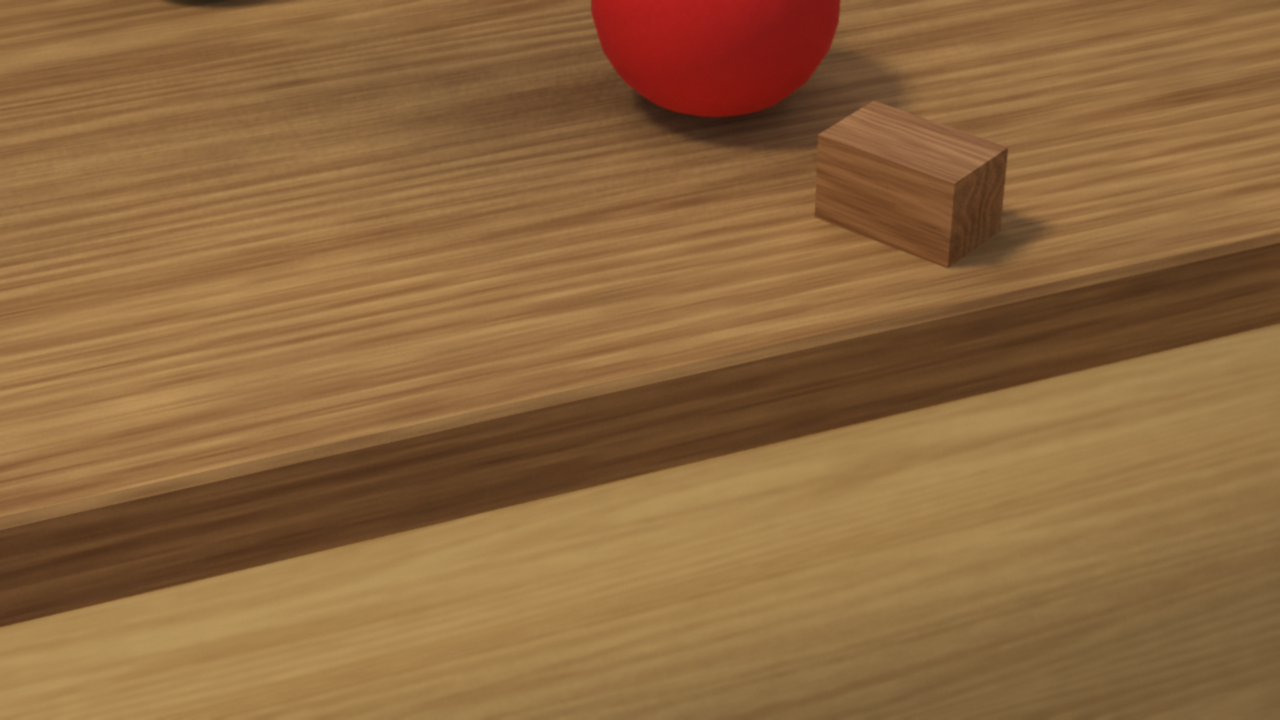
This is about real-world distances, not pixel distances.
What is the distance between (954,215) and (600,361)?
10.1cm

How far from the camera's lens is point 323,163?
64.6 centimetres

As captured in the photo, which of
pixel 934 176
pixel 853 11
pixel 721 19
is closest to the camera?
pixel 934 176

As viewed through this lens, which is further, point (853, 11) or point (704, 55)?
point (853, 11)

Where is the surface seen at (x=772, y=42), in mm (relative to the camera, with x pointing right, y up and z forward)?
(36, 87, 633)

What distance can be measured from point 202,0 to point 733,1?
0.654ft

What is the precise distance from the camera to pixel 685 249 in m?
0.605

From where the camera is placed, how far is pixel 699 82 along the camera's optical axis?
63.8 cm

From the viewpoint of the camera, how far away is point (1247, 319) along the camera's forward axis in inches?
24.49

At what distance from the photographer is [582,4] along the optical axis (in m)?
0.735

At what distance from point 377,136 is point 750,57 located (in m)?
0.110

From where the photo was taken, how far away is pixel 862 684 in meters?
1.610

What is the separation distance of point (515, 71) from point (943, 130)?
0.148m

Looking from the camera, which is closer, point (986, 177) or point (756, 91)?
point (986, 177)

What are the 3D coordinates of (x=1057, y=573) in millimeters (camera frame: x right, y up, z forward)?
(309, -158, 1714)

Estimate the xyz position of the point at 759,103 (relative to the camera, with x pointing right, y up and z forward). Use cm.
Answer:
(3.4, 7.2, 65.0)

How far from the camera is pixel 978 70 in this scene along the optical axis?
2.277 ft

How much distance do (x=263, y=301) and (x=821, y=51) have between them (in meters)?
0.175

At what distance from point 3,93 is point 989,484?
122.8cm

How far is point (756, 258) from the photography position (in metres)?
0.602

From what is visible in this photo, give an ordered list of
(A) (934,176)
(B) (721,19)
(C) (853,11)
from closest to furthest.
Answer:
(A) (934,176), (B) (721,19), (C) (853,11)

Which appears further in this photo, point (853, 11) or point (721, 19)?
point (853, 11)

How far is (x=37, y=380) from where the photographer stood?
554 millimetres
